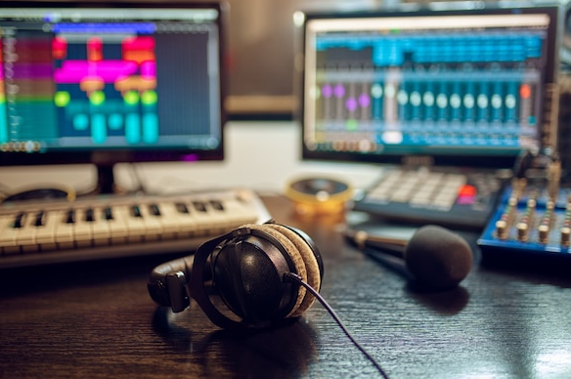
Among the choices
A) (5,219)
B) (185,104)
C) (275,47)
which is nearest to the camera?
(5,219)

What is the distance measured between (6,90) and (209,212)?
44cm

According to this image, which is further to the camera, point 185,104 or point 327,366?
point 185,104

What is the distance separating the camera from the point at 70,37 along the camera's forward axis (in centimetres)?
115

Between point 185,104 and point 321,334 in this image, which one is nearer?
point 321,334

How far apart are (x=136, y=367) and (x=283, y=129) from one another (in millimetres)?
946

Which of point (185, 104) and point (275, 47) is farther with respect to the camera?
point (275, 47)

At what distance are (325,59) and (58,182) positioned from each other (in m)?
0.70

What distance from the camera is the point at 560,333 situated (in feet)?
2.39

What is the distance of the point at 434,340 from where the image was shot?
2.34 ft

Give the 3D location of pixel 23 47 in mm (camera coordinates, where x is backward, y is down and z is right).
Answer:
(-1135, -252, -463)

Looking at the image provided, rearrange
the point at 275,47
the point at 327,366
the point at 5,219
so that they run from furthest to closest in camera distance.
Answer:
1. the point at 275,47
2. the point at 5,219
3. the point at 327,366

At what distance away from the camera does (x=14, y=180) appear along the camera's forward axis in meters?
1.48

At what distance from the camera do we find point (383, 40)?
125cm

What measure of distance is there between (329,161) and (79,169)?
632 mm

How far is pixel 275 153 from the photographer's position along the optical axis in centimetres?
155

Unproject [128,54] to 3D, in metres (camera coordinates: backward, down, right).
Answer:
(-1.18, -0.25, -0.29)

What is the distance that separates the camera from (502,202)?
3.57ft

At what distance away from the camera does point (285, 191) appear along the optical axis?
1.34 metres

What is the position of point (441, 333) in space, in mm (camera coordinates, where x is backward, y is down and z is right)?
(-731, 165, 179)

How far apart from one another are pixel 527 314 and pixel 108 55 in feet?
2.74

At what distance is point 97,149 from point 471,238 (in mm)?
690

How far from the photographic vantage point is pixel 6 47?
1127 millimetres
